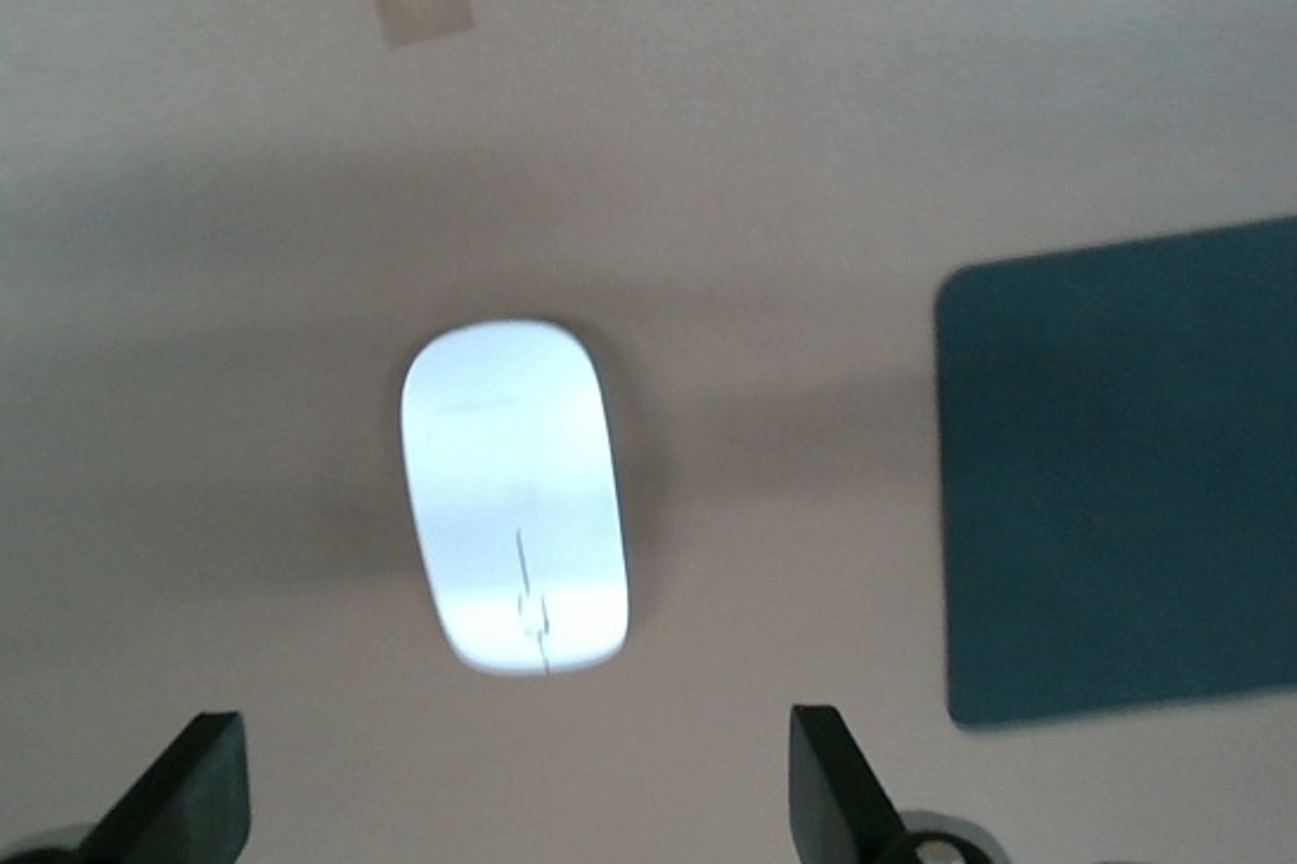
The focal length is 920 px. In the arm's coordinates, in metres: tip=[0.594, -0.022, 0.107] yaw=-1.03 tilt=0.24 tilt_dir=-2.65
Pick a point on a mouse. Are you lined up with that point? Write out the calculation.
Mouse: at (502, 403)
Going straight down, the gripper lands at: (547, 477)
Offset right in the image ~ -0.011 m
Offset up in the image ~ 0.022 m
Image right, in the arm's axes = (cos(yaw), sin(yaw)) = (cos(-1.03), sin(-1.03)) = (0.515, -0.857)
Image up, in the arm's axes = (-sin(yaw), cos(yaw)) = (0.857, 0.515)
Move = offset right * image right + offset up * image up = -0.011 * (0.515, -0.857) + 0.022 * (0.857, 0.515) = (0.013, 0.021) m
Target = tip + move = (0.594, -0.022) + (0.013, 0.021) = (0.607, -0.001) m
Length of the move = sqrt(0.013**2 + 0.021**2) = 0.025 m
Lined up (within 0.02 m)? 0.025 >= 0.02, so no
